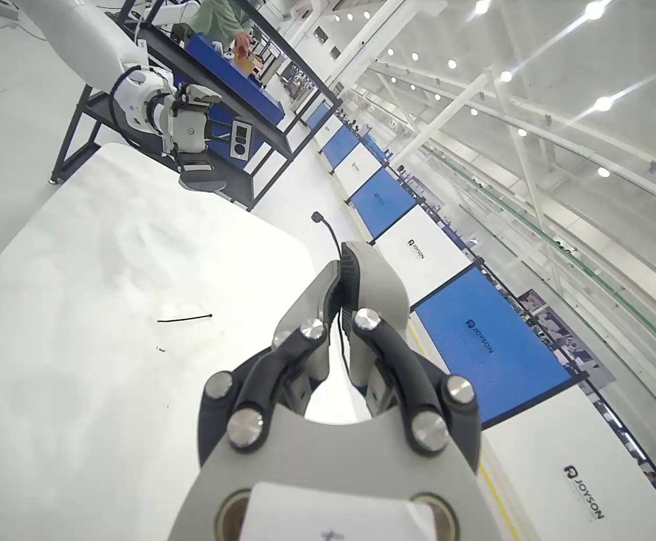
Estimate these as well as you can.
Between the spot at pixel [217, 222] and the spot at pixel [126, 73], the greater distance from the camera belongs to the spot at pixel [217, 222].
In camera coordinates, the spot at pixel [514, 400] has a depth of 2.3 m.
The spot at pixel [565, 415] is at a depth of 2.0 m.
